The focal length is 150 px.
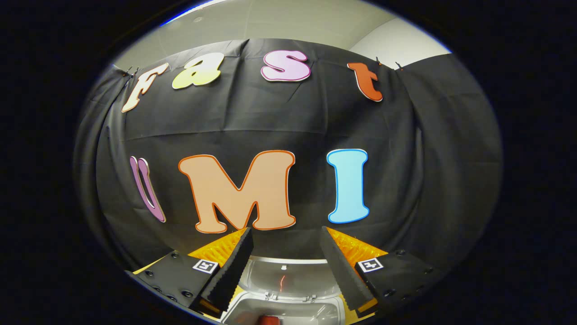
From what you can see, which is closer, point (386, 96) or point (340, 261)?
point (340, 261)

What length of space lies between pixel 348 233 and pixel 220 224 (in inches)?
18.40

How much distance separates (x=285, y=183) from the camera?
424mm

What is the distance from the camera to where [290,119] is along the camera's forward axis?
0.41m

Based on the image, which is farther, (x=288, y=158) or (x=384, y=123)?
(x=384, y=123)

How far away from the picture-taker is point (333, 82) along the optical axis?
450 millimetres

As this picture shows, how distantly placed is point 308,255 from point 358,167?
0.43 metres

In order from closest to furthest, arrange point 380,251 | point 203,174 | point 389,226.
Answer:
point 380,251 < point 203,174 < point 389,226

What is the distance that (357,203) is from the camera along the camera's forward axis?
0.46 m

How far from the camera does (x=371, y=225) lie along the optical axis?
0.45 m

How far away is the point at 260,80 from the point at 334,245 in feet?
1.75

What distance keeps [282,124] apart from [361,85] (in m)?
0.44

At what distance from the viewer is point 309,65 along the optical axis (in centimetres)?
44.1

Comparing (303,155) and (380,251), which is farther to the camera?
(303,155)

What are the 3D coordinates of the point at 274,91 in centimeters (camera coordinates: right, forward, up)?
(-4.3, 41.3, 28.2)

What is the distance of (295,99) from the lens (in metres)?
0.42

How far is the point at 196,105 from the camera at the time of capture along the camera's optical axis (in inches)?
14.46

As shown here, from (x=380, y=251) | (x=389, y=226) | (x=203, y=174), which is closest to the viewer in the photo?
(x=380, y=251)

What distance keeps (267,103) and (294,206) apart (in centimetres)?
38.3

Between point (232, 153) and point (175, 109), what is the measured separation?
309 millimetres

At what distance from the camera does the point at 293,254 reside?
46.6cm

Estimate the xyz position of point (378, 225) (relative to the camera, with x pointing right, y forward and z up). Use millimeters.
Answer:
(365, 450, -267)

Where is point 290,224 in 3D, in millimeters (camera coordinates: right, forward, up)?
(11, 459, -225)
